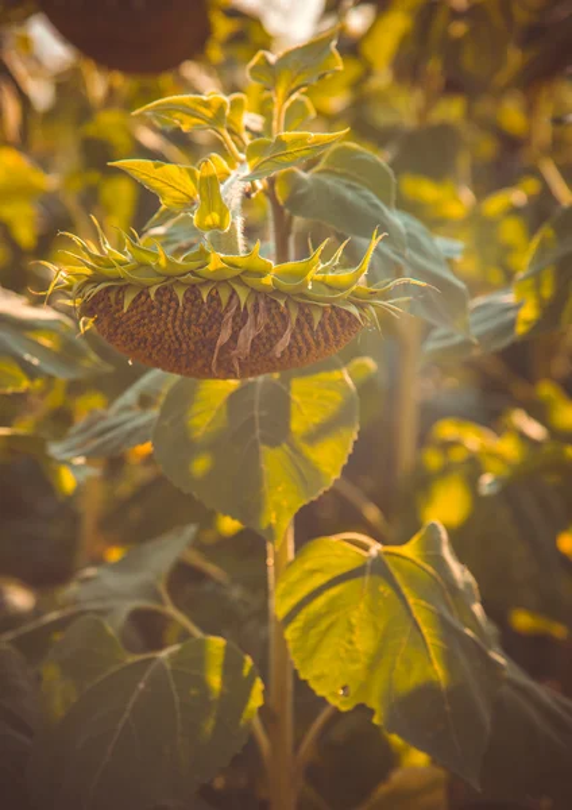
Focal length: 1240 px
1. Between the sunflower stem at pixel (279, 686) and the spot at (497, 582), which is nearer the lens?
the sunflower stem at pixel (279, 686)
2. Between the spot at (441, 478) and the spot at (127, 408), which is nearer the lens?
the spot at (127, 408)
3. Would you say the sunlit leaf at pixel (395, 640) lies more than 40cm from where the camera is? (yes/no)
yes
